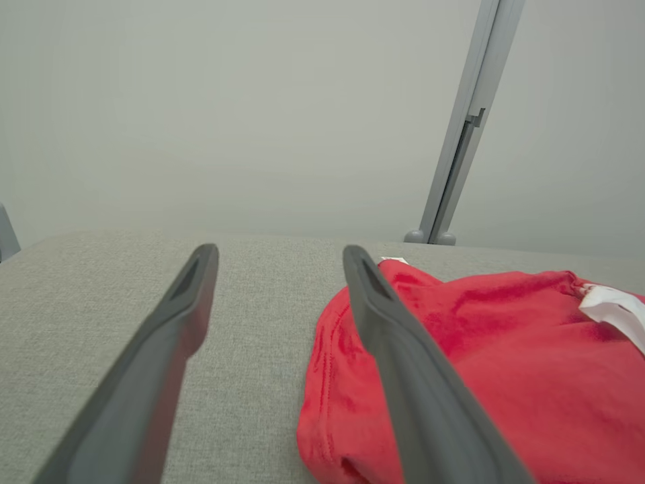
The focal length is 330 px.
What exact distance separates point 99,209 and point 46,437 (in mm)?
638

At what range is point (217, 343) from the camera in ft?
0.83

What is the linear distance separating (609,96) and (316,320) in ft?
2.32

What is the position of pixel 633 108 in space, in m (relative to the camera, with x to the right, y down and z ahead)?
(0.576, -0.248, 0.628)

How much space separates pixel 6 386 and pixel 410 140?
2.158 feet

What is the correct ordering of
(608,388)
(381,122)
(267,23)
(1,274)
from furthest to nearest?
(381,122) → (267,23) → (1,274) → (608,388)

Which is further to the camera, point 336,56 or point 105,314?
point 336,56

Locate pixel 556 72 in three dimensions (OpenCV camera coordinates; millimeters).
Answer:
(411, -298, 593)

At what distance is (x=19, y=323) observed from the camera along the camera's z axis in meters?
0.25

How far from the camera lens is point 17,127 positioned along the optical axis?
23.03 inches

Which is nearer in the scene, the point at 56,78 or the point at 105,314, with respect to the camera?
the point at 105,314

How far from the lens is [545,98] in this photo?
24.21 inches

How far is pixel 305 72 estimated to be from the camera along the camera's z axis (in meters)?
0.57

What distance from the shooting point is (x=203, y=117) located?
1.970 ft

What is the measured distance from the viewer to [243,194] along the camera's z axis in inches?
26.96

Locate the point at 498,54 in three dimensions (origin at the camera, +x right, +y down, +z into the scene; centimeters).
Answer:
(30.4, -32.4, 57.7)

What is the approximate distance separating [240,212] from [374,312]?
2.164 feet

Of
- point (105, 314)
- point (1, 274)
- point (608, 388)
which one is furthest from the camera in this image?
point (1, 274)

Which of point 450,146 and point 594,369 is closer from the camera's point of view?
point 594,369

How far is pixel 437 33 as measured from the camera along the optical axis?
1.818 feet

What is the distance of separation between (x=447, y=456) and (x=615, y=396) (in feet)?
0.71

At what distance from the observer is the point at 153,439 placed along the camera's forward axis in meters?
0.06

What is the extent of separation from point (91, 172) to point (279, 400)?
26.64 inches
